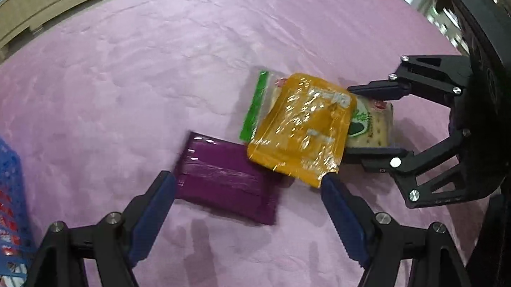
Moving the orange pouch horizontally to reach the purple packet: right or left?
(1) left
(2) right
1
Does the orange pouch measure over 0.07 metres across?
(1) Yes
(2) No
2
